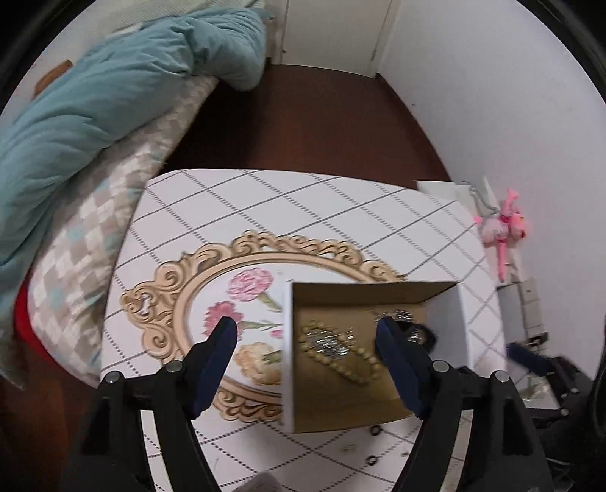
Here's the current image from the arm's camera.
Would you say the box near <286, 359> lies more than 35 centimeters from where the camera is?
No
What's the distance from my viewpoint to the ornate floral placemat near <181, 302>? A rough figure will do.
Approximately 23 centimeters
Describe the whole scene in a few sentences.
A white table surface with a printed ornate frame and flowers holds an open box containing a beaded item and some small metallic pieces. To the left is a bed with a teal blanket and a patterned sheet, and behind the table are a dark reddish-brown floor and a pale wall with something pink hanging by it. Black gripper fingers reach in from the bottom of the view.
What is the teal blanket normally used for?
Keeping warm in bed
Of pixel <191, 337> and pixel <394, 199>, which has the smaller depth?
Pixel <191, 337>
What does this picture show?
It shows a gripper over a decorated table with an open box of small items, in a room with a bed.
